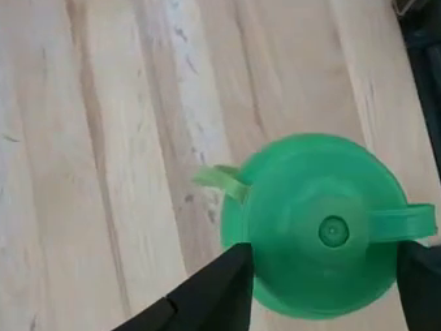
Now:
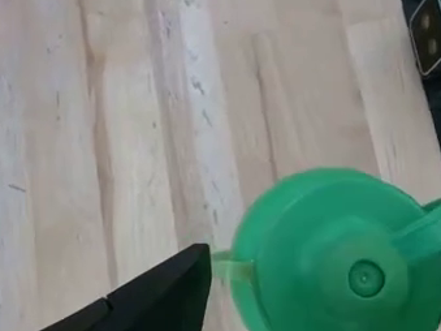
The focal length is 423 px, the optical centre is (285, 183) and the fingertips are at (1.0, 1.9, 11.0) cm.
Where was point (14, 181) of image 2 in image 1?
[8, 132]
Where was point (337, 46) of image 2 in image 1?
out of view
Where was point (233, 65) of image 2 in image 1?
[214, 11]
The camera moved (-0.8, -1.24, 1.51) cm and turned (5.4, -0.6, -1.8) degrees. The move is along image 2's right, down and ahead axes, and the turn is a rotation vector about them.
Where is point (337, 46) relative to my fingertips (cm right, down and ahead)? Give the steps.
Match in image 1: out of view, so can't triangulate
Depth ≈ 29.8 cm
Right of the camera = (x − centre x) × depth / focal length = (337 − 285) × 29.8 / 423 = 3.7 cm
Down from the camera = (y − centre y) × depth / focal length = (46 − 183) × 29.8 / 423 = -9.7 cm
Offset = (right, down, depth) − fingertips = (3.7, -9.7, 29.8) − (1.0, 1.9, 11.0) = (2.7, -11.6, 18.8) cm
Would closing now pinch that exact spot? no
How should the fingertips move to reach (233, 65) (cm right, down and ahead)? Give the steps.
Match in image 1: (214, 11)
Lens distortion: small
Without the rotation = (214, 11) rotated by (-5.4, 0.6, 1.8) degrees = (225, 54)
Disparity in y = 54 − 65 = -11 px
Pixels from centre = 54 − 183 = -129 px
Depth = (focal length × move down − pixels from centre × move ahead) / disparity = (423 × (-1.24) − (-129) × 1.51) / (-11) = (-524.52 − (-194.79)) / (-11) = -329.73 / (-11) = 30.0 cm
Right of the camera = (x − centre x) × depth / focal length = (233 − 285) × 30.0 / 423 = -3.7 cm
Down from the camera = (y − centre y) × depth / focal length = (65 − 183) × 30.0 / 423 = -8.4 cm
Offset = (right, down, depth) − fingertips = (-3.7, -8.4, 30.0) − (1.0, 1.9, 11.0) = (-4.7, -10.3, 19.0) cm
Would closing now pinch that exact spot? no
